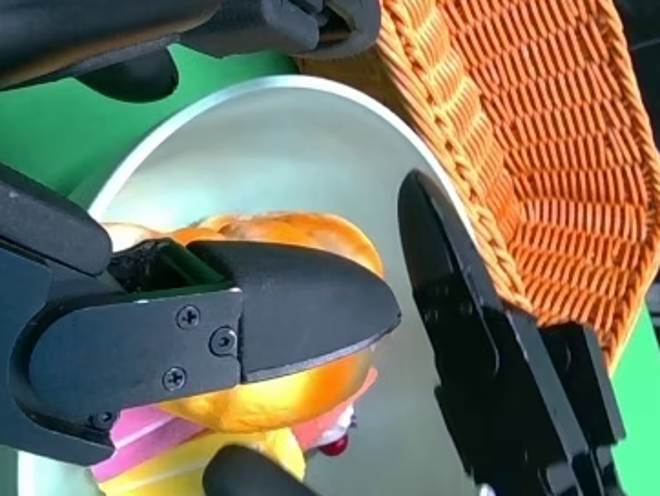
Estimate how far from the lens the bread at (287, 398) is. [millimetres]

193 mm

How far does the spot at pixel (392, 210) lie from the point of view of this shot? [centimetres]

28.5 cm

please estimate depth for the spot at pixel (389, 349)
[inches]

12.8 in

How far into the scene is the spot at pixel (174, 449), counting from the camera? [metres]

0.229 m

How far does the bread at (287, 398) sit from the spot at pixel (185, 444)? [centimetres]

5.5 cm

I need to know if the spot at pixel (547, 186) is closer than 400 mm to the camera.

No

